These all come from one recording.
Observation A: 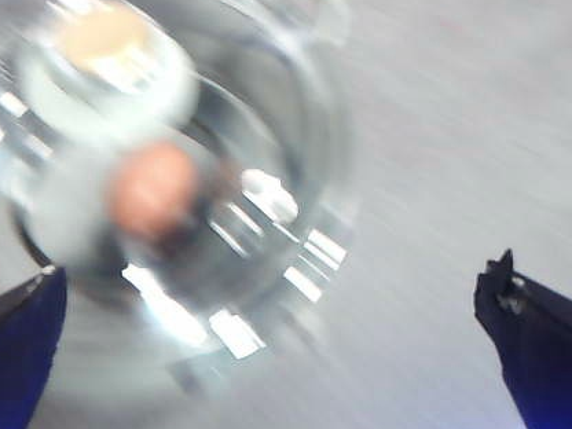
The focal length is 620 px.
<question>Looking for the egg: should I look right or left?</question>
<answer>Left</answer>
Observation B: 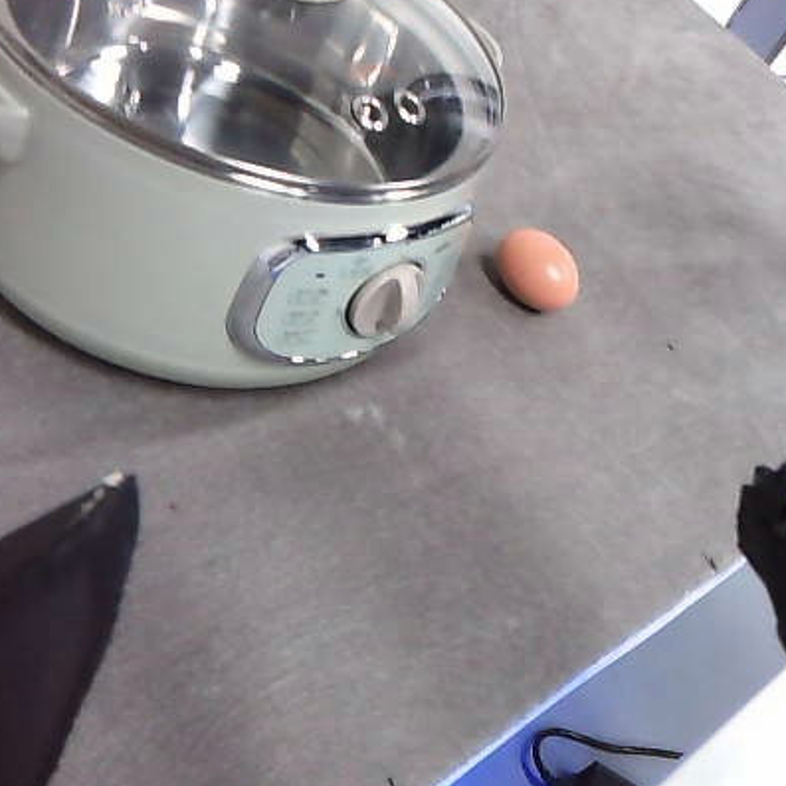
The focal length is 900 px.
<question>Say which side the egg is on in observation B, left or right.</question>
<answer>Right</answer>
